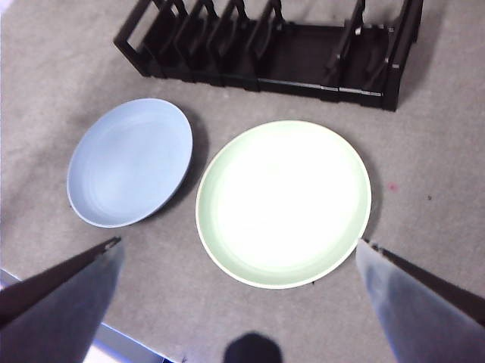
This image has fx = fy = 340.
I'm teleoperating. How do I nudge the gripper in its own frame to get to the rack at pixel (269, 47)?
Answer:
Right by 3.1 centimeters, up by 7.3 centimeters, forward by 41.4 centimeters.
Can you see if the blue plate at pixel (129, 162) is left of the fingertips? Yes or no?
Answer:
Yes.
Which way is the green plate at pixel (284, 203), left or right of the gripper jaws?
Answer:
Right.
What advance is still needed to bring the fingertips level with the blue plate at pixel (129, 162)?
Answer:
35.9 centimeters.
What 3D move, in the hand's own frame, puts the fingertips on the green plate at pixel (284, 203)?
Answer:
Right by 4.3 centimeters, down by 9.9 centimeters, forward by 25.2 centimeters.
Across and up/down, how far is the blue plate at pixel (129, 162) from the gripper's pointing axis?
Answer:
Left by 17.2 centimeters, down by 8.3 centimeters.
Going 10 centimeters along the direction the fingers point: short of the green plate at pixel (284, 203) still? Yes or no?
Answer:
Yes.
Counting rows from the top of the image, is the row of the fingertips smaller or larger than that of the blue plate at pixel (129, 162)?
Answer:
Larger.
